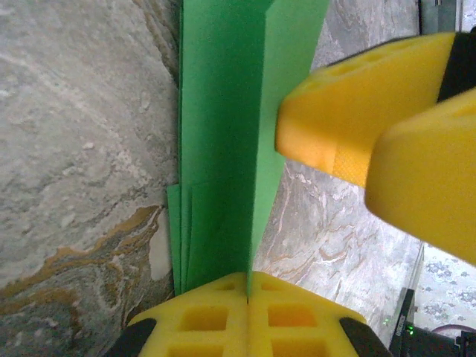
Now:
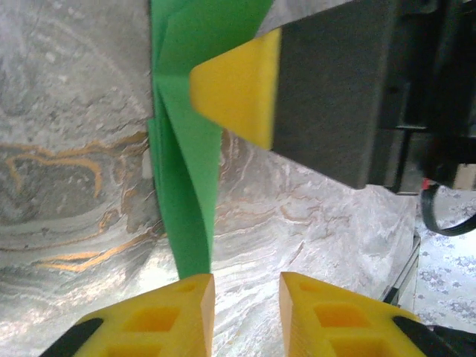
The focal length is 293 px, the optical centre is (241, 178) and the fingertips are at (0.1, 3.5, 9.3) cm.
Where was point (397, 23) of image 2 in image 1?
out of view
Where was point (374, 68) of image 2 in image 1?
out of view
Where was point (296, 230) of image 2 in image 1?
[334, 270]
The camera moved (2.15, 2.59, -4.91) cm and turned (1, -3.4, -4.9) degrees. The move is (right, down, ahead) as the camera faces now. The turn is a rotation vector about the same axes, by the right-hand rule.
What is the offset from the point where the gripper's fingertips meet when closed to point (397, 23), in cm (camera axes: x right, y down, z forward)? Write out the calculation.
Same point in image 1: out of view, so can't triangulate
Estimated depth ≈ 9.2 cm
Right of the camera ≈ 5.0 cm
Down from the camera ≈ -5.0 cm
From the fingertips = (right, down, depth) − fingertips = (5.0, -5.0, 9.2) − (0.1, 3.5, 9.3) = (4.9, -8.5, -0.1) cm
If I closed now, would that point be between the fingertips? no
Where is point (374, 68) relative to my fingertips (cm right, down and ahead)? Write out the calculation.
Same point in image 1: out of view, so can't triangulate
Estimated depth ≈ 8.4 cm
Right of the camera = (x − centre x) × depth / focal length = (374 − 241) × 8.4 / 293 = 3.8 cm
Down from the camera = (y − centre y) × depth / focal length = (68 − 178) × 8.4 / 293 = -3.2 cm
From the fingertips = (right, down, depth) − fingertips = (3.8, -3.2, 8.4) − (0.1, 3.5, 9.3) = (3.7, -6.7, -0.9) cm
If I closed now, would that point be between the fingertips? no
